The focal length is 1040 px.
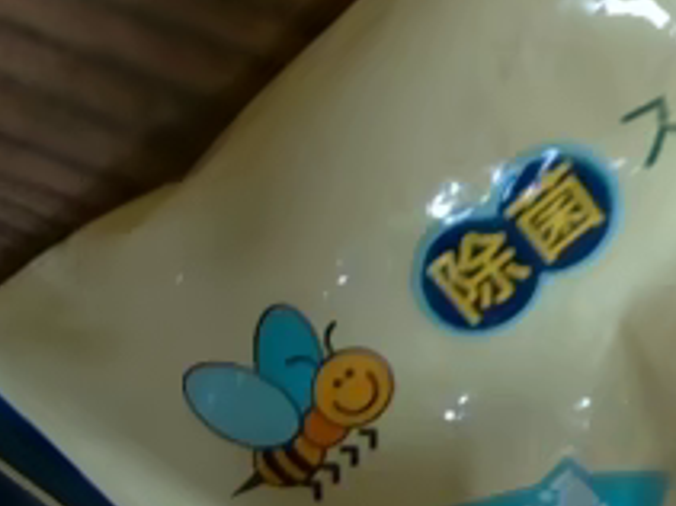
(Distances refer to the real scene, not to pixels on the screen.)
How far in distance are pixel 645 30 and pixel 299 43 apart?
3.7 centimetres

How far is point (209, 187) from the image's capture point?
0.105m

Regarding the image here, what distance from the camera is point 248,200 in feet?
0.337

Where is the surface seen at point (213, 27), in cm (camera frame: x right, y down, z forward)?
(-1.2, -2.3, 10.9)

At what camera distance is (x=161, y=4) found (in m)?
0.108

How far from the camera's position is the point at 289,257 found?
10.1 centimetres

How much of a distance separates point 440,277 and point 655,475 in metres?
0.027

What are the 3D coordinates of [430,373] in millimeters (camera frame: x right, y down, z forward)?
(9, 11, 99)

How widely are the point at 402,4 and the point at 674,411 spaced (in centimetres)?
4.5

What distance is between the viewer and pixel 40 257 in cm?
11.5

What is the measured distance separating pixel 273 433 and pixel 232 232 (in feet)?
0.066

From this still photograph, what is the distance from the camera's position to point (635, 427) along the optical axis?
0.093 m

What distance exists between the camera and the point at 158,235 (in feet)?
0.351

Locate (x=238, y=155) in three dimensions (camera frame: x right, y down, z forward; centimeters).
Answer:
(-0.9, -1.0, 10.5)

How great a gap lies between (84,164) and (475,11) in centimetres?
4.6

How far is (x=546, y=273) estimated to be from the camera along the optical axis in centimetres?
9.4

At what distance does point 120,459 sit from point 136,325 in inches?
0.56

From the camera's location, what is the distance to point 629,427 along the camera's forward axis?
9.4 centimetres
